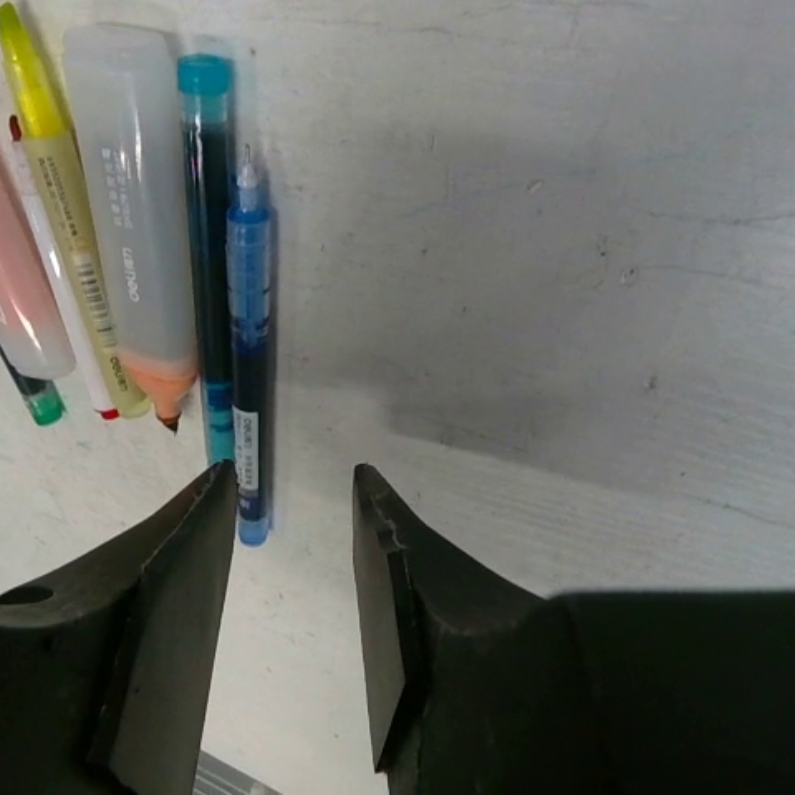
The separation between the fingertips and the blue cap at pixel (204, 75) measures 85 millimeters.
Only counting the approach direction, the blue pen at pixel (247, 216) is forward of the fingertip plane by 35 millimeters.
